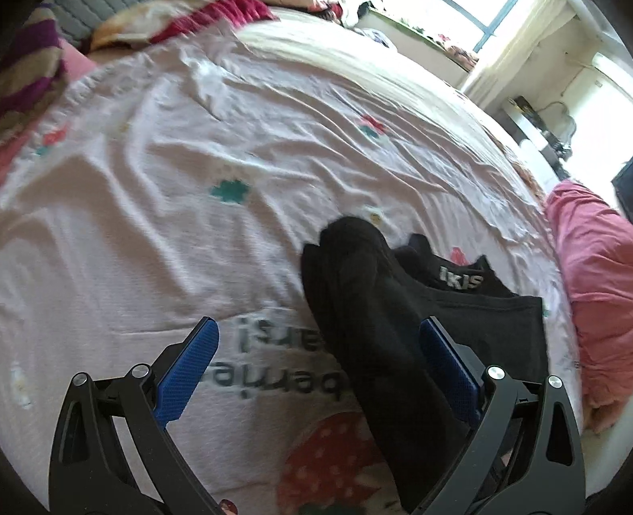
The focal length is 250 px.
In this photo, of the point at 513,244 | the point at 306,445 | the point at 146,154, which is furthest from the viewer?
the point at 513,244

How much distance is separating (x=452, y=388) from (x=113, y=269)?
0.710 feet

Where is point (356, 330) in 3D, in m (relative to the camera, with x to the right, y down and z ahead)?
(0.024, 0.044, 0.146)

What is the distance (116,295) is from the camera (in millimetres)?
134

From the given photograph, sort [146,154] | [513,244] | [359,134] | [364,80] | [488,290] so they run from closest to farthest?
[146,154] < [488,290] < [359,134] < [513,244] < [364,80]

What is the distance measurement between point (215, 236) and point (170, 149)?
11.5cm

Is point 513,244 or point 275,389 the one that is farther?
point 513,244

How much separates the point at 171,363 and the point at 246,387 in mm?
82

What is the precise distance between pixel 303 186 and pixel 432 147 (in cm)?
33.7

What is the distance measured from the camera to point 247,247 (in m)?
0.189

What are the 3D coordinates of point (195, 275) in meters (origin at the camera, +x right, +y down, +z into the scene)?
(-0.088, 0.014, 0.166)

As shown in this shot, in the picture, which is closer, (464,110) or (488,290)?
(488,290)

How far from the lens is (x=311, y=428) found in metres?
0.140

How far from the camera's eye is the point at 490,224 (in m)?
0.364

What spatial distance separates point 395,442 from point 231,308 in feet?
0.474

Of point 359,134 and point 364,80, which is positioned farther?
point 364,80

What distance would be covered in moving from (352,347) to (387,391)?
1.46 inches

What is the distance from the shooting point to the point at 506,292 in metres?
0.291

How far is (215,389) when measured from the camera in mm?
132

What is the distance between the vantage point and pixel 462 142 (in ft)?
1.725

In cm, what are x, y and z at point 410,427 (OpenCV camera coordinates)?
(5.8, 10.5, 11.9)

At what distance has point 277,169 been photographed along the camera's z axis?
0.235 m

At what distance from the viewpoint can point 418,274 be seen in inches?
9.07
